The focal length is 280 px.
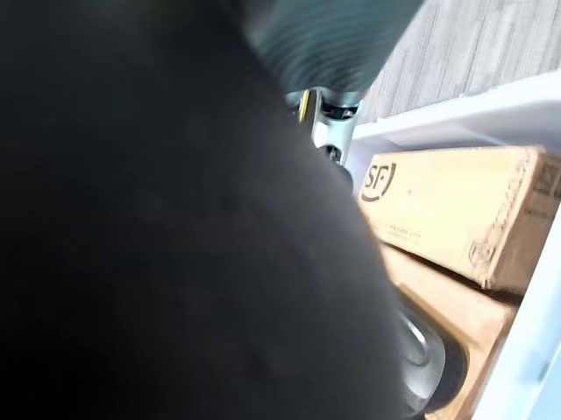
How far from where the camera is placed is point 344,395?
57 millimetres

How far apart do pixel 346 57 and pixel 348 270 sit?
0.193 ft

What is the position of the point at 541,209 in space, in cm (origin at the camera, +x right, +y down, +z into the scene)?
(23.5, -1.2, 23.5)

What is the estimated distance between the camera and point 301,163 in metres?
0.065

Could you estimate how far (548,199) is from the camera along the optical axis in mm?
232

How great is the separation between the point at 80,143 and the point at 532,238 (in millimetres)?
331

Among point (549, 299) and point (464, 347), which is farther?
point (464, 347)

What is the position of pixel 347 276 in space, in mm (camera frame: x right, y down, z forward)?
(19, 12, 64)

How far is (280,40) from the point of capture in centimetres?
6.7

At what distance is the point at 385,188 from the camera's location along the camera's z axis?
1.311 feet

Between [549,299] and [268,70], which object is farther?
[549,299]

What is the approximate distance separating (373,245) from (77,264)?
6.6 centimetres

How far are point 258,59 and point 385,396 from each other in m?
0.083

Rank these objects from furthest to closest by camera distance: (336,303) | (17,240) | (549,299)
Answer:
1. (549,299)
2. (336,303)
3. (17,240)

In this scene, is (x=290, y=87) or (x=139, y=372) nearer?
(x=139, y=372)

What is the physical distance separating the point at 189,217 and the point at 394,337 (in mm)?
58

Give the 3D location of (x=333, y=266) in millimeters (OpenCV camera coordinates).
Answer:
(15, 10, 63)

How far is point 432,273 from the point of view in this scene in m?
0.349

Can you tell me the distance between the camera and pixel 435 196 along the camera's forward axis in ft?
1.045

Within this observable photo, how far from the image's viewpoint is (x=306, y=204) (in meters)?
0.063

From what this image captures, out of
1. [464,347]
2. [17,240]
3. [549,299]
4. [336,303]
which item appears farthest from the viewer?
[464,347]

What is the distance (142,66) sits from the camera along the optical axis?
0.049 metres
